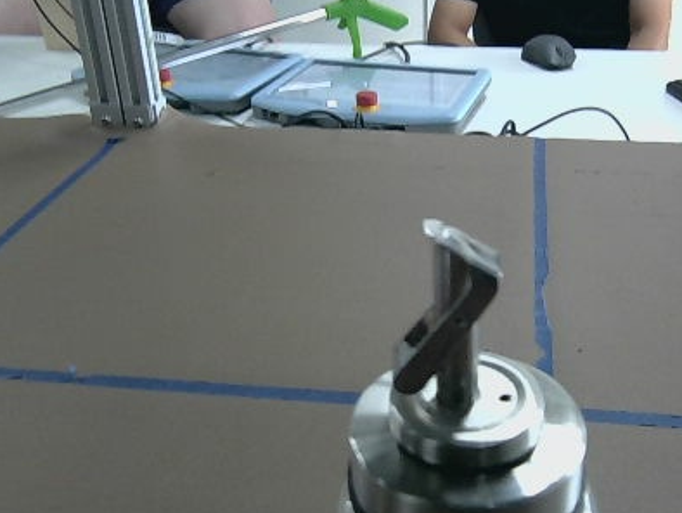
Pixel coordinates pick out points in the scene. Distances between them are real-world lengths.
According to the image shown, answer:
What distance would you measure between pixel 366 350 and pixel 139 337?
0.140 meters

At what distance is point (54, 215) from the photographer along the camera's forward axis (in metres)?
0.654

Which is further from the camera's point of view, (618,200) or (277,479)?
(618,200)

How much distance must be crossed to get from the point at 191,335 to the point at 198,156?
29.0 centimetres

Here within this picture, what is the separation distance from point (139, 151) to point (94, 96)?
0.079m

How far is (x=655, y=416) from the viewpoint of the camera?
0.410 m

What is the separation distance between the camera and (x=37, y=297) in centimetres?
54.9

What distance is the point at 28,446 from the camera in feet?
1.379

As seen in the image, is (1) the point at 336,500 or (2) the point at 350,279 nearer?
(1) the point at 336,500

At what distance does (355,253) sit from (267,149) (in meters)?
0.222

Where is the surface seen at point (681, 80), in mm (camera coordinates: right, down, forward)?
(502, -260, 1150)

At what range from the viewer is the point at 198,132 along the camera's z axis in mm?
803

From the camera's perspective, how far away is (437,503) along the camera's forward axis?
5.99 inches

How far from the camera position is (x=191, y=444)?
16.31 inches

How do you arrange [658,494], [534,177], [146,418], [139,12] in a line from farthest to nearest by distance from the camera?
1. [139,12]
2. [534,177]
3. [146,418]
4. [658,494]

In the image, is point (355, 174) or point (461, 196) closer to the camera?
point (461, 196)

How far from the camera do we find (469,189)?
666 mm

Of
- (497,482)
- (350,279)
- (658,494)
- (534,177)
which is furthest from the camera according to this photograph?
(534,177)

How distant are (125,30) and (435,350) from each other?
2.219ft

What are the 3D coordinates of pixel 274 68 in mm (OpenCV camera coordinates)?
(-99, -284, 1227)

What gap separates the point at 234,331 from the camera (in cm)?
50.0

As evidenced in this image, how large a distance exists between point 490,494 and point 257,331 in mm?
356

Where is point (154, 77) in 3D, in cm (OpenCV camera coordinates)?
(-17.8, -17.3, 79.4)
